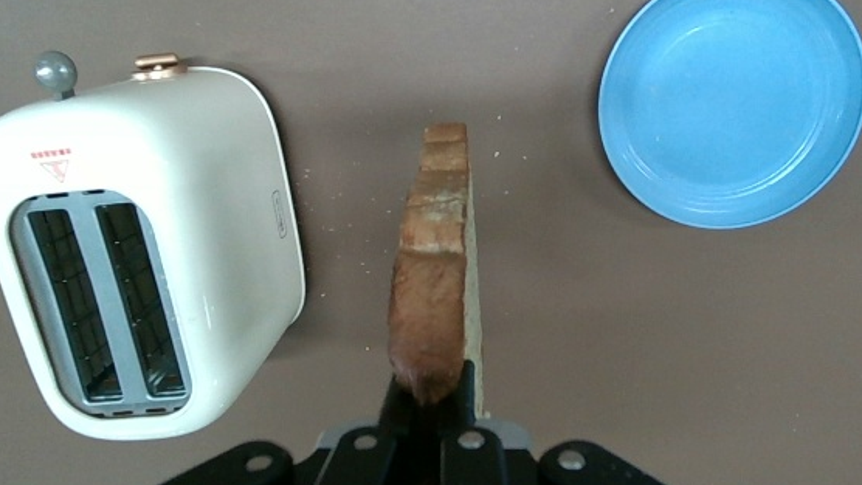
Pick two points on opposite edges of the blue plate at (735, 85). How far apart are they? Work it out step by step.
Actual size ≈ 19.7 cm
Edges: (644, 7), (822, 185)
Apparent size = √((822 − 644)² + (185 − 7)²) = 252 px
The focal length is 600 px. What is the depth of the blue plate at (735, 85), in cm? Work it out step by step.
Depth = focal length × actual size ÷ apparent size = 600 × 19.7 ÷ 252 = 46.9 cm
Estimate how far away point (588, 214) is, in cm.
50.0
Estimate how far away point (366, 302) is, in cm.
53.1
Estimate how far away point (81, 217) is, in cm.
34.9
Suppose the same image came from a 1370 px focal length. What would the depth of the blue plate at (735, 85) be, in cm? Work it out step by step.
Depth = focal length × actual size ÷ apparent size = 1370 × 19.7 ÷ 252 = 107.1 cm
